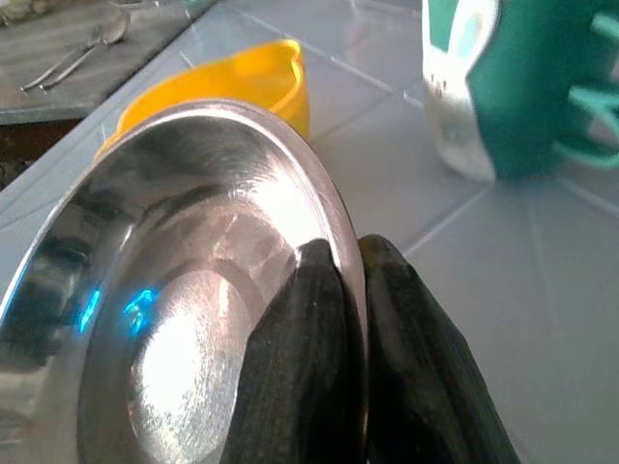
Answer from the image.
At what distance from the camera does the point at [150, 325] appear? Approx. 15.5 centimeters.
Can you tell how far the point at [150, 413] is from the camera? Approx. 13.5 centimeters.
Measure the point at [310, 183] to the point at [188, 302], straight line. Approx. 8.3 centimeters.
Depth of the point at [178, 331] from the viewer? Approx. 14.3 centimeters.
the depth at the point at [188, 302]? Approx. 14.6 centimeters.
